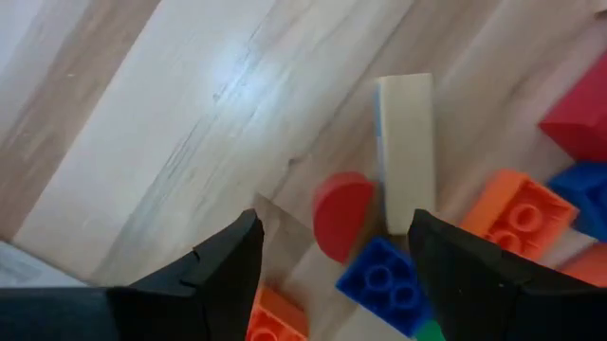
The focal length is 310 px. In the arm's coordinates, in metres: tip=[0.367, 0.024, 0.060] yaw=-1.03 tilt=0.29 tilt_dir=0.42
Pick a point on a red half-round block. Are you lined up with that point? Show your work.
Red half-round block: at (339, 213)
Going straight down, the gripper lands at: (328, 214)
Gap right in the picture ~ 0.004 m
Gap up in the picture ~ 0.001 m
Picture right, in the arm's axes = (cos(yaw), sin(yaw)) = (cos(-1.03), sin(-1.03)) = (0.515, -0.857)
Picture up, in the arm's axes = (-sin(yaw), cos(yaw)) = (0.857, 0.515)
Move = gap right * picture right + gap up * picture up = 0.004 * (0.515, -0.857) + 0.001 * (0.857, 0.515) = (0.003, -0.003) m
Goal = tip + move = (0.367, 0.024) + (0.003, -0.003) = (0.370, 0.021) m
Distance to move = sqrt(0.003**2 + (-0.003)**2) = 0.004 m
Lined up (within 0.02 m)? 0.004 < 0.02, so yes
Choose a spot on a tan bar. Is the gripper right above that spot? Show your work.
Tan bar: at (406, 151)
Going straight down, the gripper lands at: (328, 214)
Gap right in the picture ~ 0.037 m
Gap up in the picture ~ 0.027 m
Picture right, in the arm's axes = (cos(yaw), sin(yaw)) = (cos(-1.03), sin(-1.03)) = (0.515, -0.857)
Picture up, in the arm's axes = (-sin(yaw), cos(yaw)) = (0.857, 0.515)
Move = gap right * picture right + gap up * picture up = 0.037 * (0.515, -0.857) + 0.027 * (0.857, 0.515) = (0.042, -0.018) m
Goal = tip + move = (0.367, 0.024) + (0.042, -0.018) = (0.409, 0.006) m
Distance to move = sqrt(0.042**2 + (-0.018)**2) = 0.046 m
Lined up (within 0.02 m)? 0.046 >= 0.02, so no
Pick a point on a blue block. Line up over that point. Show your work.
Blue block: at (381, 282)
Going straight down, the gripper lands at: (328, 214)
Gap right in the picture ~ 0.027 m
Gap up in the picture ~ -0.036 m
Picture right, in the arm's axes = (cos(yaw), sin(yaw)) = (cos(-1.03), sin(-1.03)) = (0.515, -0.857)
Picture up, in the arm's axes = (-sin(yaw), cos(yaw)) = (0.857, 0.515)
Move = gap right * picture right + gap up * picture up = 0.027 * (0.515, -0.857) + (-0.036) * (0.857, 0.515) = (-0.017, -0.042) m
Goal = tip + move = (0.367, 0.024) + (-0.017, -0.042) = (0.350, -0.018) m
Distance to move = sqrt((-0.017)**2 + (-0.042)**2) = 0.045 m
Already lined up (within 0.02 m)? 0.045 >= 0.02, so no
